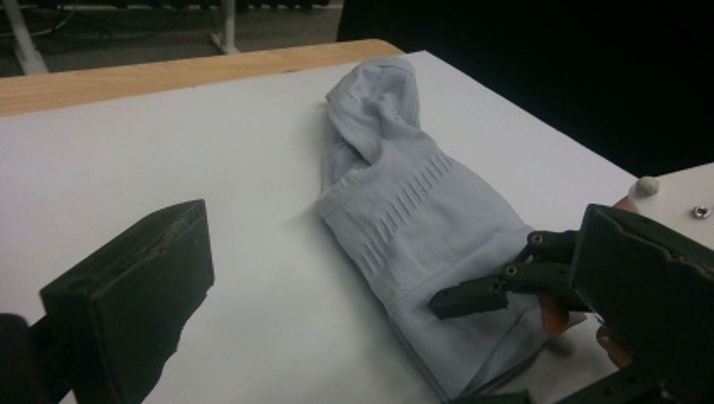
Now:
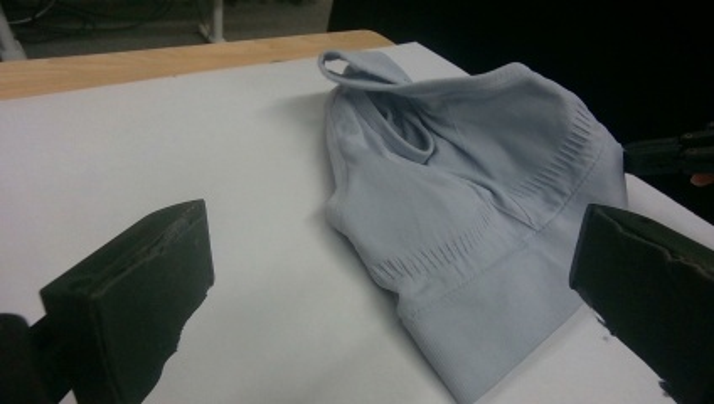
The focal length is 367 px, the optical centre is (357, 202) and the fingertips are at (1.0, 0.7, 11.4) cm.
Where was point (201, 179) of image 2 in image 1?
[211, 185]
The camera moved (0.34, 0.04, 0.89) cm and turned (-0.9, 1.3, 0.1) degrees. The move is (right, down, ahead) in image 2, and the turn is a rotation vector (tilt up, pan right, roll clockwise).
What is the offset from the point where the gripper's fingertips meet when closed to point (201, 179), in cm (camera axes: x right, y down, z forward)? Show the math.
Match in image 1: (211, 185)
Lens distortion: small
Without the rotation = (211, 185) rotated by (0.9, -1.3, -0.1) degrees = (201, 179)
Disparity in x = 201 − 201 = 0 px, too small to triangulate
Estimated depth ≈ 27.3 cm
Right of the camera = (x − centre x) × depth ÷ focal length = (201 − 357) × 27.3 ÷ 367 = -11.6 cm
Down from the camera = (y − centre y) × depth ÷ focal length = (179 − 202) × 27.3 ÷ 367 = -1.7 cm
From the fingertips = (right, down, depth) − fingertips = (-11.6, -1.7, 27.3) − (1.0, 0.7, 11.4) = (-12.6, -2.4, 15.9) cm
Between the fingers? no
